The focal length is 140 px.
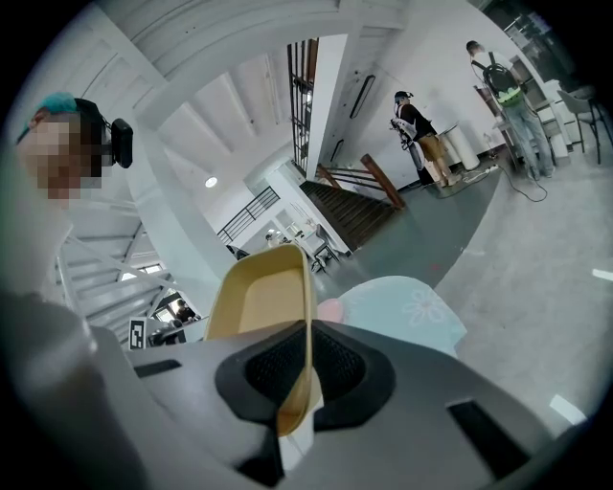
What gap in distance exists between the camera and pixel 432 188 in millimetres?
2246

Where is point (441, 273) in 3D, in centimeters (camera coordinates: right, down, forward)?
(97.5, 18.9, 83.1)

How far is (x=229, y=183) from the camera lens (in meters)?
6.335

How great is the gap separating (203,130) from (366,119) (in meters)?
5.764

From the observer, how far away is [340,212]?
3636mm

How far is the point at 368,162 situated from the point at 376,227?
1348 mm

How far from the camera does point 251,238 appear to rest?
633.1 cm

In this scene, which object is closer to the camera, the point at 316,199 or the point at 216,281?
the point at 216,281

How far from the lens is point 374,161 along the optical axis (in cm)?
252.7

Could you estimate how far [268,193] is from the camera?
6561 millimetres

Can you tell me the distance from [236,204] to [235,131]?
3457mm

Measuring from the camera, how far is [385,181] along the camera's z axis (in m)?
2.561

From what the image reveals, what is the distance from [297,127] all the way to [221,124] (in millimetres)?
3356

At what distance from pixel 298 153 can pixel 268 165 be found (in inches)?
76.03

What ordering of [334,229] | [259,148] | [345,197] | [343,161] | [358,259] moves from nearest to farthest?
1. [358,259]
2. [334,229]
3. [345,197]
4. [343,161]
5. [259,148]

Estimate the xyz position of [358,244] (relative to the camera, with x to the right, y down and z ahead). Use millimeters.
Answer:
(993, -61, 2760)

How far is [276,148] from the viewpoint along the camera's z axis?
6297mm

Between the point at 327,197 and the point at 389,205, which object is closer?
the point at 389,205

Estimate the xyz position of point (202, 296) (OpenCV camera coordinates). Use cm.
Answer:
(-48.0, 22.1, 55.0)

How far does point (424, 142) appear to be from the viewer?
148.2 cm

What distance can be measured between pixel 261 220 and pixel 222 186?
9.384ft

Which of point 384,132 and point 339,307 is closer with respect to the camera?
point 339,307

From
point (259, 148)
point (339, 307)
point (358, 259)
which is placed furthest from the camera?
point (259, 148)
